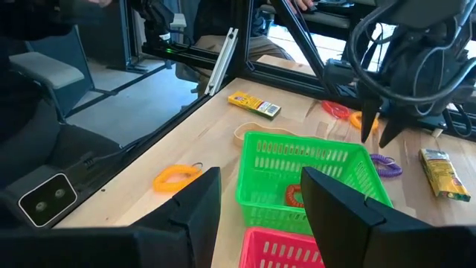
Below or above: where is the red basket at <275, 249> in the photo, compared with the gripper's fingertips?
below
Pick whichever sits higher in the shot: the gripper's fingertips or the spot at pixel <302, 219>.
the gripper's fingertips
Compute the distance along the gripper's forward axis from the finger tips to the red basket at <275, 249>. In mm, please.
62 millimeters
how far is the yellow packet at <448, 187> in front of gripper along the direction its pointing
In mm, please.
168 millimeters
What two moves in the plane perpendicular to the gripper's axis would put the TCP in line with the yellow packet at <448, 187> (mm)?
right 254 millimeters, down 117 millimeters
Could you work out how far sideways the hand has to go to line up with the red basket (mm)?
right 17 millimeters
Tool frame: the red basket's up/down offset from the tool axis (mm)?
down 109 millimeters
